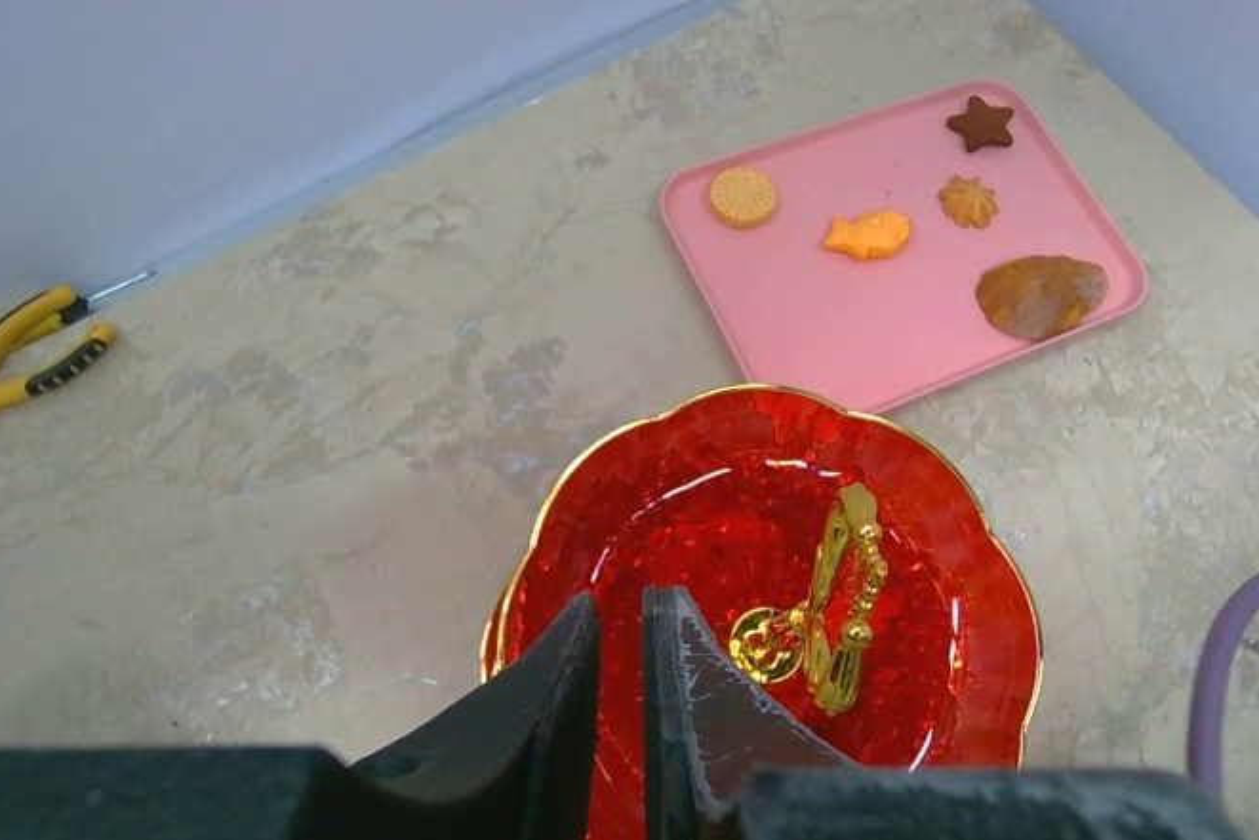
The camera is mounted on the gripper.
Centered and lined up on top of the pink tray seen at (863, 332), would the brown pastry seen at (1037, 294) extend past both ends of it?
=> no
Placing ten identical items end to end, which would make the shorter row: ten of the brown pastry seen at (1037, 294) or the pink tray seen at (863, 332)?
=> the brown pastry
